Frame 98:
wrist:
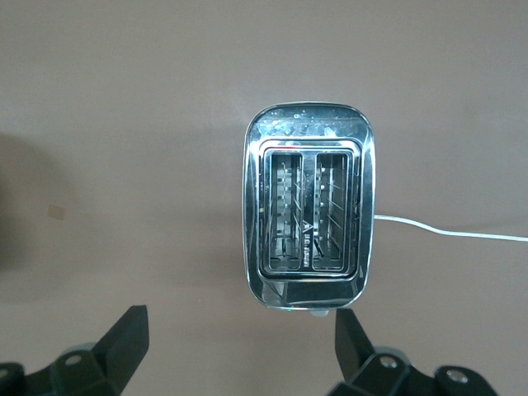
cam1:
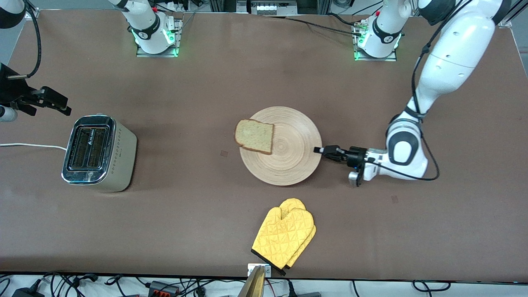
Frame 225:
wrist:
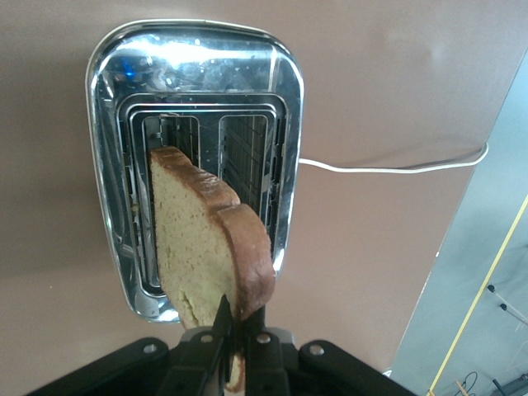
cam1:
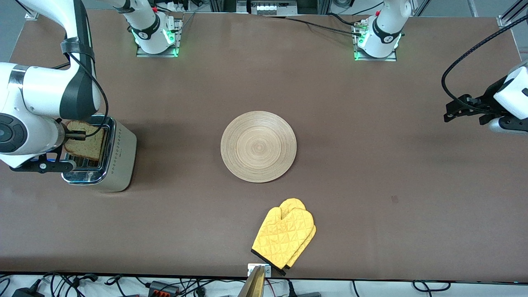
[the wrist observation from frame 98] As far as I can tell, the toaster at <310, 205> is 37 cm from the camera.
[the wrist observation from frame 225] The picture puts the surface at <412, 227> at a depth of 67 cm.
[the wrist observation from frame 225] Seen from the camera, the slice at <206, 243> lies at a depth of 16 cm.
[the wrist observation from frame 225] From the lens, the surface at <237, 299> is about 14 cm away.
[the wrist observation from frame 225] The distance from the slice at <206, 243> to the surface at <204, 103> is 10 cm.
